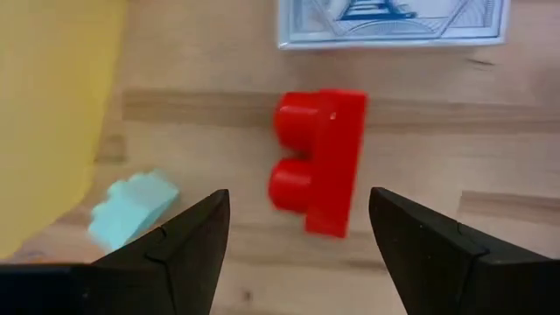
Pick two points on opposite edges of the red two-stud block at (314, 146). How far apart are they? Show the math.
Real span ≈ 5.9 cm
Edges: (304, 212), (324, 90)
Span in the image = √((324 - 304)² + (212 - 90)²) = 124 px
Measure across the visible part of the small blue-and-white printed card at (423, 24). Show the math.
Real span ≈ 9.5 cm
Edges: (278, 24), (506, 24)
Span in the image = 506 - 278 = 228 px
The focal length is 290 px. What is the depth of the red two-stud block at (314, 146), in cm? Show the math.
Distance from the camera = focal length · real span / span in the image = 290 · 5.9 / 124 = 13.8 cm
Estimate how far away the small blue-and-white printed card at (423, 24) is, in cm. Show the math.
Distance from the camera = focal length · real span / span in the image = 290 · 9.5 / 228 = 12.1 cm
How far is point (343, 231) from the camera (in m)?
0.136
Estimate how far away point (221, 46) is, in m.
0.145
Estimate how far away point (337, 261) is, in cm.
16.3
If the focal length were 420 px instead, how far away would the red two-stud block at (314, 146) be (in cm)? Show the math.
Distance from the camera = focal length · real span / span in the image = 420 · 5.9 / 124 = 20.0 cm
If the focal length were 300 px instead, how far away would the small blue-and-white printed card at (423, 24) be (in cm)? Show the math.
Distance from the camera = focal length · real span / span in the image = 300 · 9.5 / 228 = 12.5 cm
